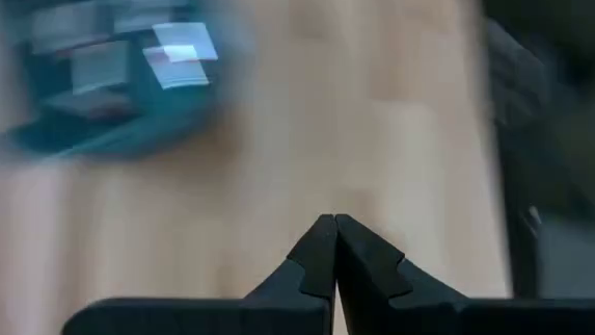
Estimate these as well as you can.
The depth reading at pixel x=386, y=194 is 25.7 cm.
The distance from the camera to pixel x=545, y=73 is 28.2 cm.
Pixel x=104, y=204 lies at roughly 24.1 cm from the camera.
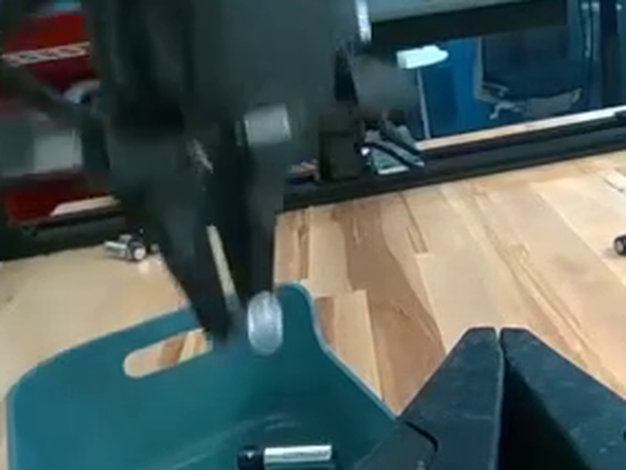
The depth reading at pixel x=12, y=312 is 64.9 cm.
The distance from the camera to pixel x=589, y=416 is 7.1 cm.
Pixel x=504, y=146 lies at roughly 79.7 cm from the camera.
